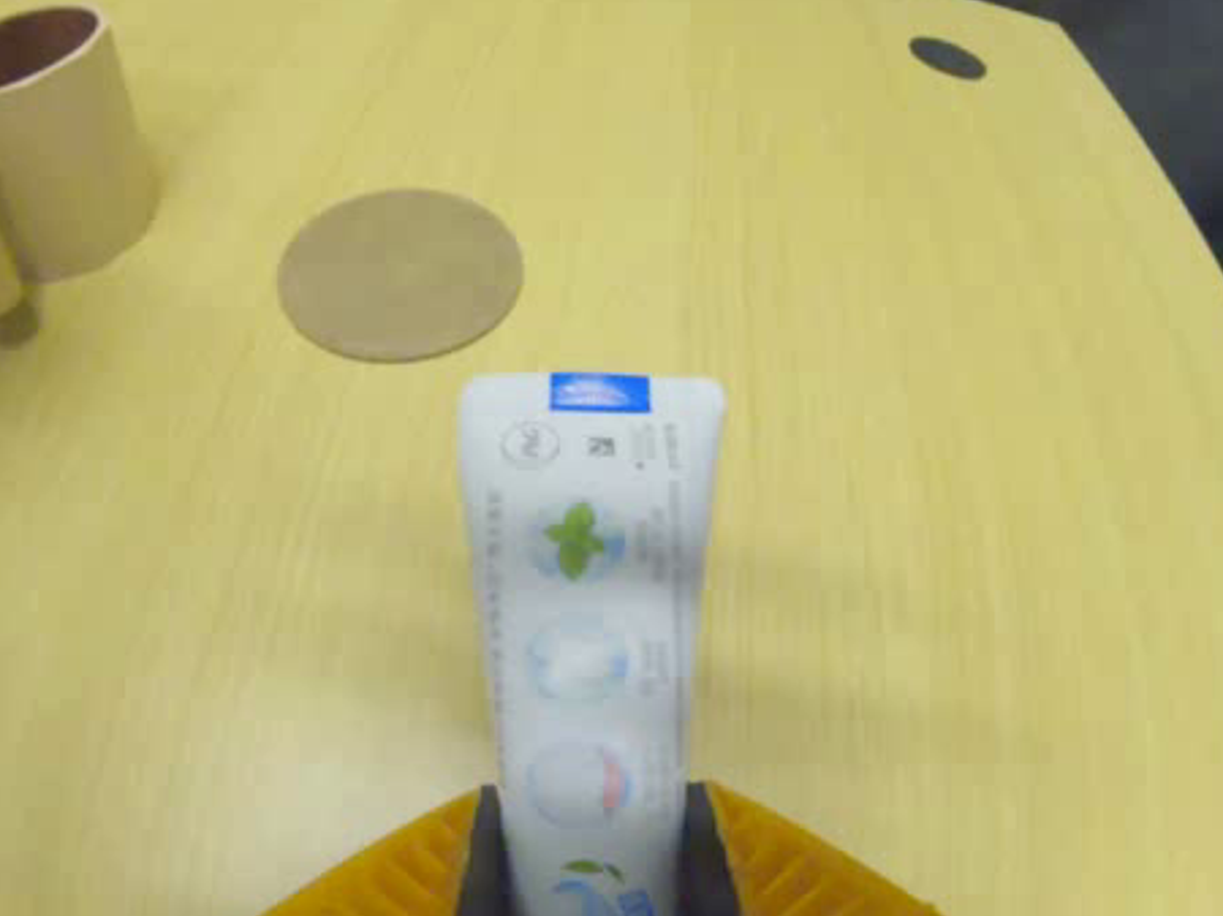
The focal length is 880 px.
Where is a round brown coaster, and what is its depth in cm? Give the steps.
Pixel: (400, 273)
Edges: (275, 275), (523, 275)
Apparent span = 523 - 275 = 248 px
Actual span ≈ 9.6 cm
Depth = focal length × actual span / apparent span = 880 × 9.6 / 248 = 34.1 cm
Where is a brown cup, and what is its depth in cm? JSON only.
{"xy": [42, 137], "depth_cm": 24.7}
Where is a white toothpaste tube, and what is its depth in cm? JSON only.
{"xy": [588, 612], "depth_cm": 11.9}
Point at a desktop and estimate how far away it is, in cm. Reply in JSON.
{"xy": [88, 585], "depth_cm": 23.2}
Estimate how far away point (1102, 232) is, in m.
0.399
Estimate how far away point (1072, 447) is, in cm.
30.6
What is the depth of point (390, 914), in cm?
9.7
